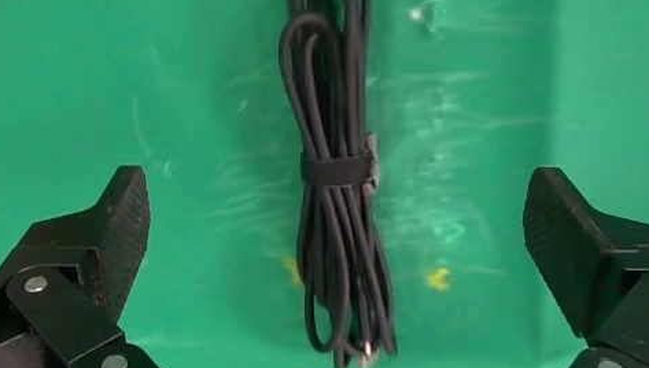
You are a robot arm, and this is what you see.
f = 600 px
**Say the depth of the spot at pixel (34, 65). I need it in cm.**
Looks like 27.2 cm.

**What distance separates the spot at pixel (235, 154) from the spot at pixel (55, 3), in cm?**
The distance is about 10.7 cm.

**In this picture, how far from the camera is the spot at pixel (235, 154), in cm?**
The spot at pixel (235, 154) sits about 27.1 cm away.

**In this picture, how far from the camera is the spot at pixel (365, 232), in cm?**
About 25.8 cm from the camera.

